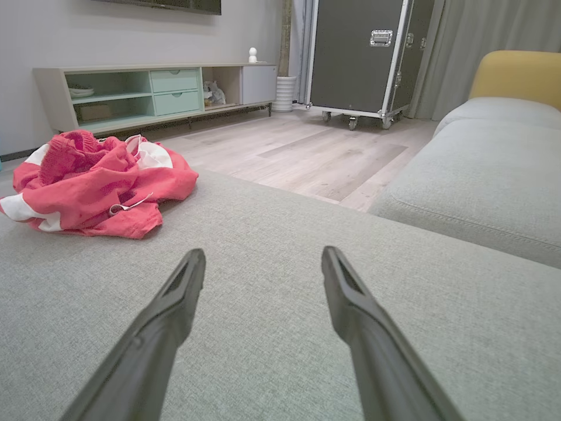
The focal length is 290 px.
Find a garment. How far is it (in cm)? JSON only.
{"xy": [91, 183], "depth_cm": 30.4}
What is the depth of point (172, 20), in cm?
220.1
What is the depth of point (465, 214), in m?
0.475
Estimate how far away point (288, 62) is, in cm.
318.2
